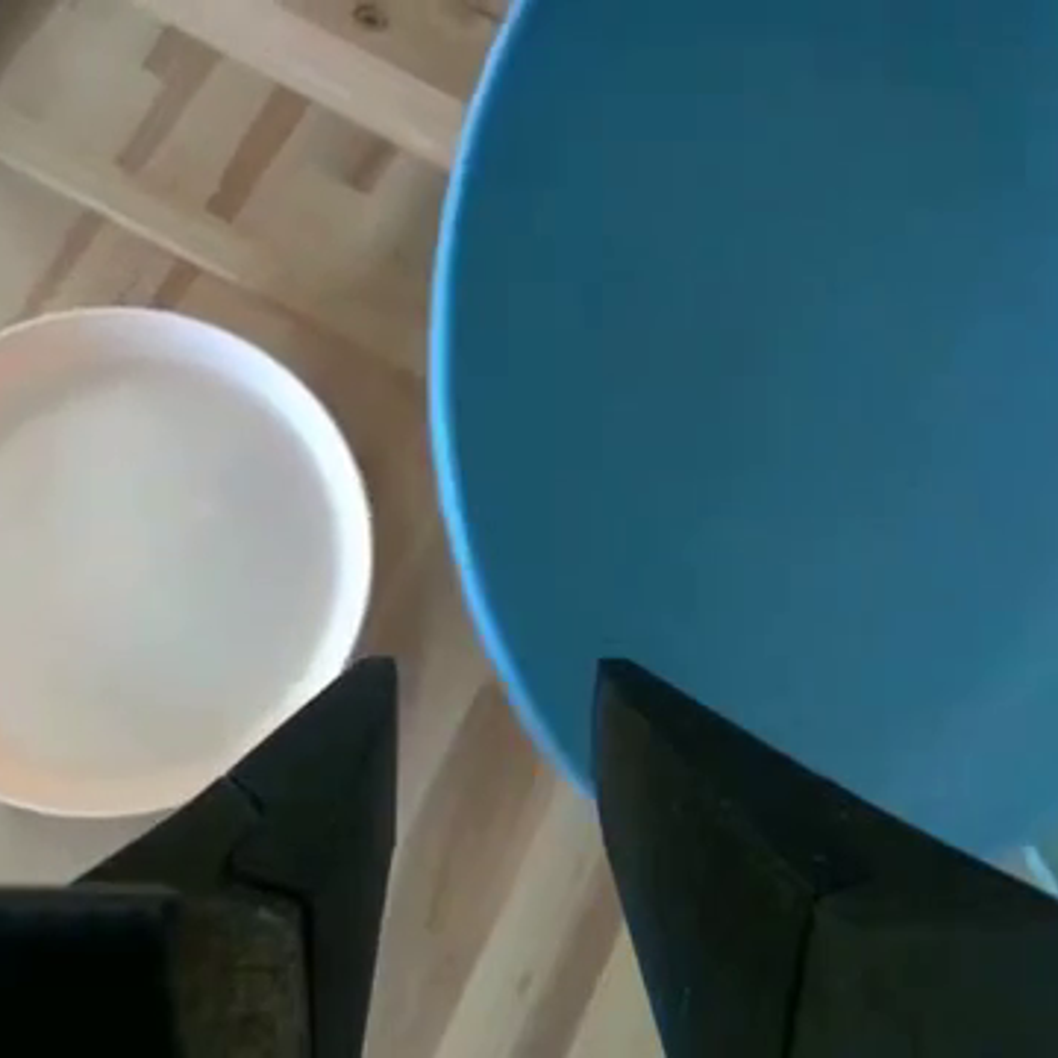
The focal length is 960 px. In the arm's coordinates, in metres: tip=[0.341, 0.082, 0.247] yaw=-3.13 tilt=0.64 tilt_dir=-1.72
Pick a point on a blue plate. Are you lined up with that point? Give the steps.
Blue plate: pixel (985, 307)
Where the gripper would land, going straight down: (370, 776)
Gap right in the image ≈ 0.116 m
Gap up in the image ≈ 0.090 m
Image right, in the arm's axes = (cos(yaw), sin(yaw)) = (cos(-3.13), sin(-3.13)) = (-1.000, -0.012)
Image up, in the arm's axes = (-sin(yaw), cos(yaw)) = (0.012, -1.000)
Move = gap right × image right + gap up × image up = 0.116 × (-1.000, -0.012) + 0.090 × (0.012, -1.000) = (-0.115, -0.091) m
Target = tip + move = (0.341, 0.082) + (-0.115, -0.091) = (0.226, -0.009) m
Length of the move = √((-0.115)² + (-0.091)²) = 0.147 m
Lined up (within 0.02 m)? 0.147 ≥ 0.02, so no
